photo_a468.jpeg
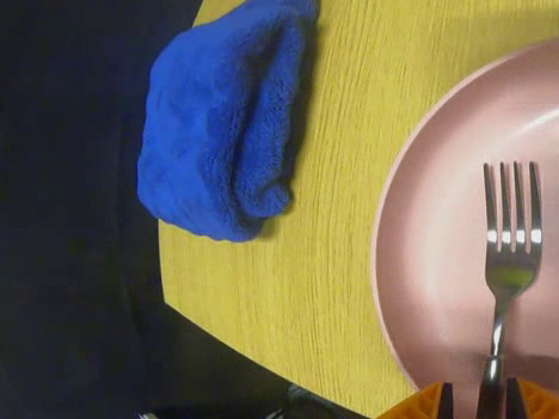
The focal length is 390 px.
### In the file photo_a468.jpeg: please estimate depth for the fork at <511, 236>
Estimated at 138 millimetres.

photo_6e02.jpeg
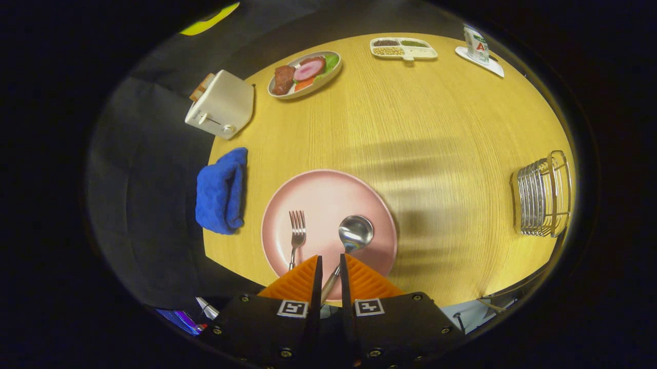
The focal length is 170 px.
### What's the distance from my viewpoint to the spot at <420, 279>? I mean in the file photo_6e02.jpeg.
The spot at <420, 279> sits about 167 millimetres away.

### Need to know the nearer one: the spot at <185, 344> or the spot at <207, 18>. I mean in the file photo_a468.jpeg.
It looks like the spot at <207, 18> is nearer.

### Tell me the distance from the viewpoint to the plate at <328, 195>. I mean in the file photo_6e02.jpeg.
Its depth is about 228 millimetres.

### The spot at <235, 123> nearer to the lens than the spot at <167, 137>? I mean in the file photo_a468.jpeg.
yes

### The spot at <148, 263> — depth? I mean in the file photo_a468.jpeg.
Approximately 703 millimetres.

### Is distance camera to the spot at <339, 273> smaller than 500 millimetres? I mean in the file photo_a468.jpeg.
yes

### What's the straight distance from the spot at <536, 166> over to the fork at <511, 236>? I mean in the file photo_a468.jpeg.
Estimated: 36 millimetres.

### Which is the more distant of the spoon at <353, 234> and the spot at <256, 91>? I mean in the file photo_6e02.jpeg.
That's the spot at <256, 91>.

